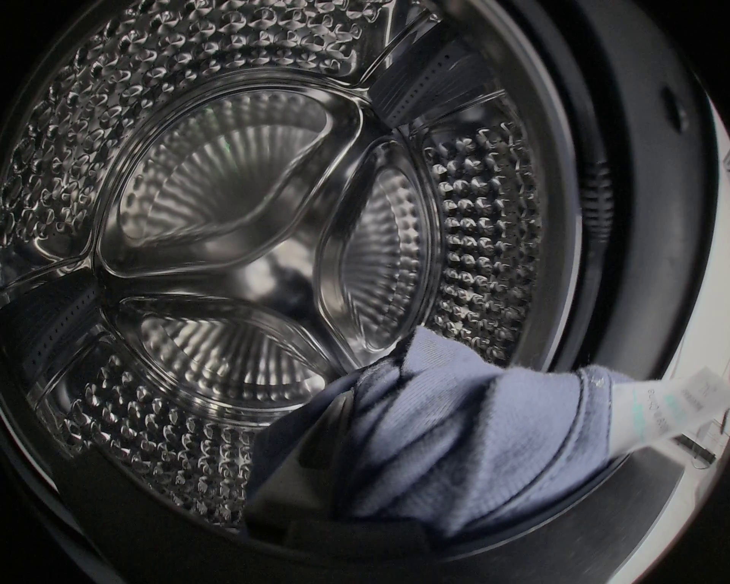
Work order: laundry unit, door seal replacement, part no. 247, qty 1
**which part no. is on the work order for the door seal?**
The part no. is 247.

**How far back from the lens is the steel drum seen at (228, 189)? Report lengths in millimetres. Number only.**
167

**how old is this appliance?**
Can't tell its age from the photo.

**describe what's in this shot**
A close-up view into a front-loading machine with a shiny metal drum, with a bluish-grey cloth item and its white tag lying over the lower rim.

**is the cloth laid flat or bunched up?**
It's bunched up, with visible folds and creases.

